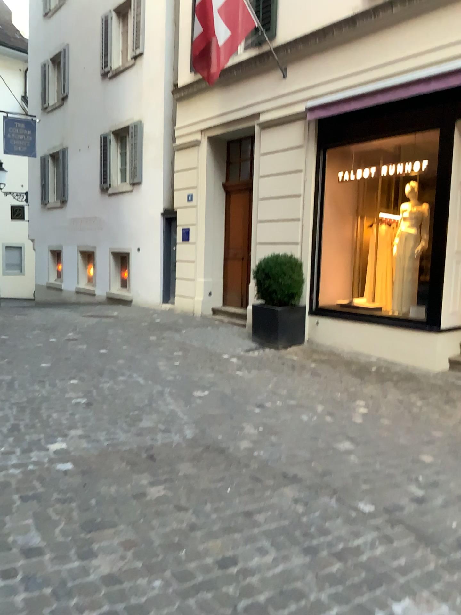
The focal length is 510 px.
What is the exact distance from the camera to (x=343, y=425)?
416 centimetres

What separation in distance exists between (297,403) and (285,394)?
273mm

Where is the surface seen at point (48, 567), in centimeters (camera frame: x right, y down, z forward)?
(-71, 105, 201)

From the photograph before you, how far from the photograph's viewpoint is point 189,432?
3.68 metres

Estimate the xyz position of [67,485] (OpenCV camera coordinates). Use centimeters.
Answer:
(-85, 97, 268)

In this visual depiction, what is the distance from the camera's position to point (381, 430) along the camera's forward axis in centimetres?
415

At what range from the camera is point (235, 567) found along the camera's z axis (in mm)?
2129

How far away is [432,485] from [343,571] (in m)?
1.26

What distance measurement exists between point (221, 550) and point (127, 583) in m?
0.45

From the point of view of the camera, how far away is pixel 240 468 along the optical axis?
10.3 ft

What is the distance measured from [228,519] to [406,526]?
0.92 m

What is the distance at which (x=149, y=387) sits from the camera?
4734mm

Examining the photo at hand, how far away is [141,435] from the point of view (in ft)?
11.6

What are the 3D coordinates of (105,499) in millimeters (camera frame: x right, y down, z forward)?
(-623, 999, 2572)

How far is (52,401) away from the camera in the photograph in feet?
13.2

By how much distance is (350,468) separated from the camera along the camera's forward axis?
332 centimetres
